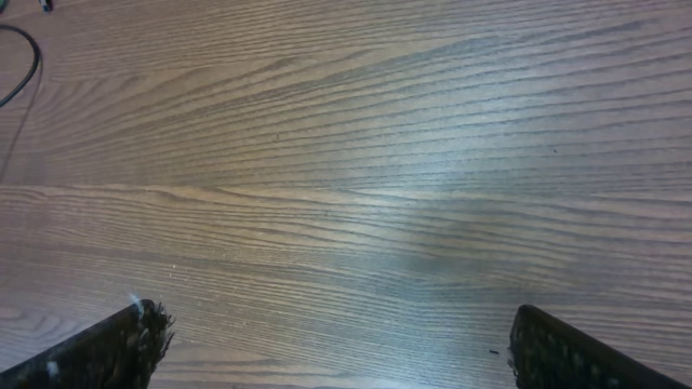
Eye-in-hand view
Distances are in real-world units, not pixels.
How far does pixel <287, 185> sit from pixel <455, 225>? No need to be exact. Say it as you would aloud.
fifteen centimetres
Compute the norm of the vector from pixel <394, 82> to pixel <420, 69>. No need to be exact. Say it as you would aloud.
two centimetres
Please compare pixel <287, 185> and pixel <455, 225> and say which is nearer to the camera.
pixel <455, 225>
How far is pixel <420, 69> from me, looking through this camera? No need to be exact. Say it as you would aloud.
twenty-nine centimetres
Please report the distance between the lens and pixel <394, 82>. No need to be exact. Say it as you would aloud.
thirty centimetres
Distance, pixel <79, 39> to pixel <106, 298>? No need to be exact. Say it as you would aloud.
thirty centimetres
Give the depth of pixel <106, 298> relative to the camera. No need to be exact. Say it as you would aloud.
forty centimetres
